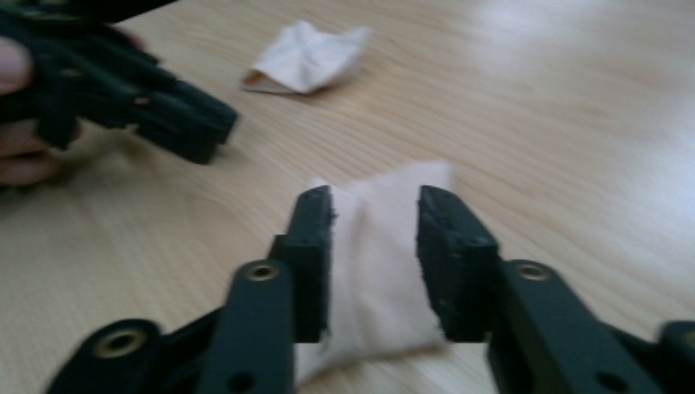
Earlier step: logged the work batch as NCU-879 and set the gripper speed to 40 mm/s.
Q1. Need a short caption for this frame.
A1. Gripper over pale fabric on wood-grain surface

Q2. depth of the spot at (120,201)
(in cm) Number only.
A2. 21.4

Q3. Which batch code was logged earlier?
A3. The batch was logged as NCU-879.

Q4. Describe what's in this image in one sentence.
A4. A black two-jawed gripper is over a pale piece of fabric on a light wood-grain surface, with another crumpled pale piece further back and a hand beside a black device at the left.

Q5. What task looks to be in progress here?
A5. It looks like pale fabric is being picked up or handled with a gripper.

Q6. The spot at (492,191) is further than the spot at (307,293) by how much in cm? Number only.
A6. 11.8

Q7. Depth of the point @ (376,271) from the viewer in cm? Number only.
A7. 16.3

